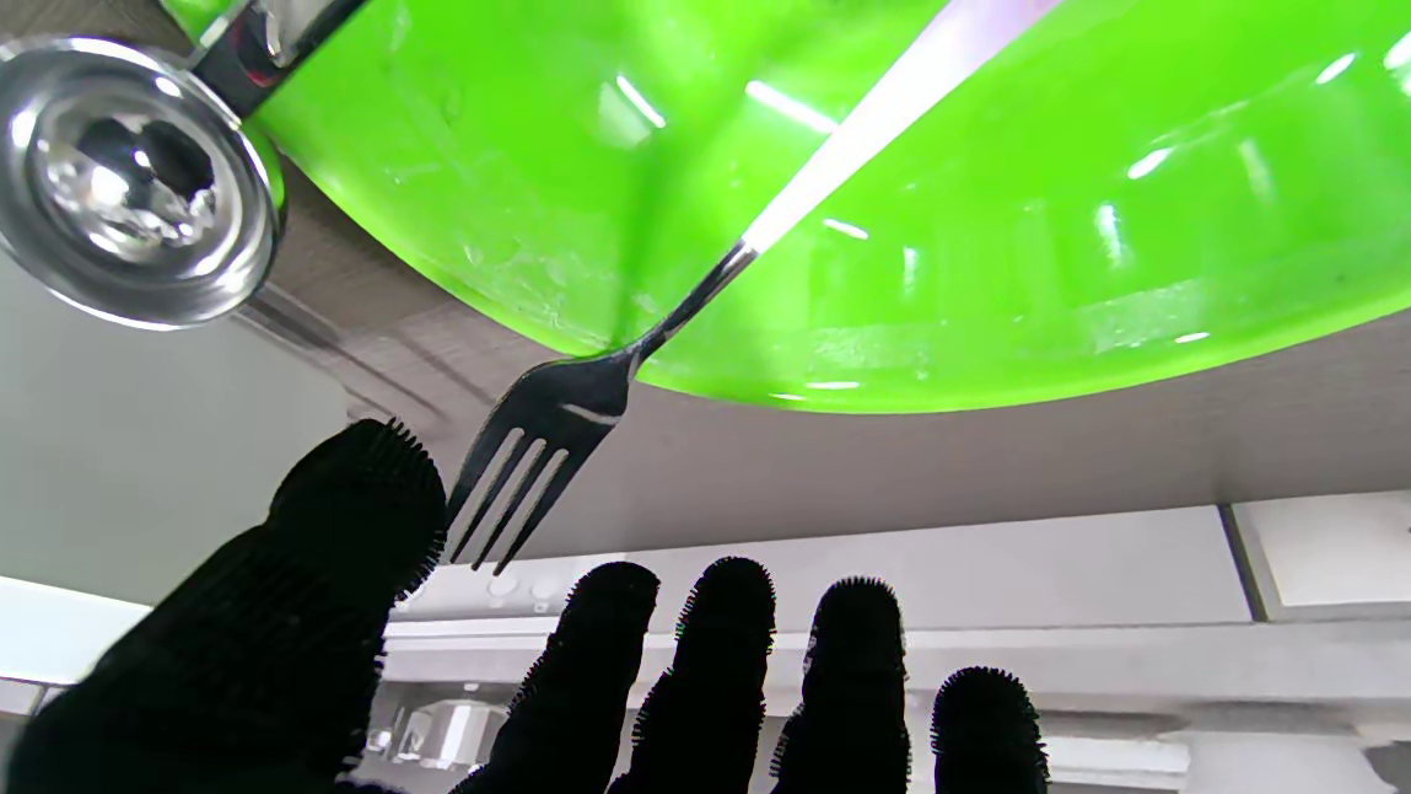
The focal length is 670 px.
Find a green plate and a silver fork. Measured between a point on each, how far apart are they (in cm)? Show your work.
Green plate: pixel (1148, 212), depth ≈ 11.3 cm
Silver fork: pixel (565, 402), depth ≈ 13.5 cm
Difference in the image plane ≈ 10.5 cm
Depth difference = 13.5 − 11.3 = 2.2 cm
Straight-line distance = √(difference in the image plane² + depth difference²) = √(10.5² + 2.2²) = 10.7 cm
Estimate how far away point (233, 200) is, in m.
0.080
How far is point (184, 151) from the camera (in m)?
0.077
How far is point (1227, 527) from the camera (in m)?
0.297
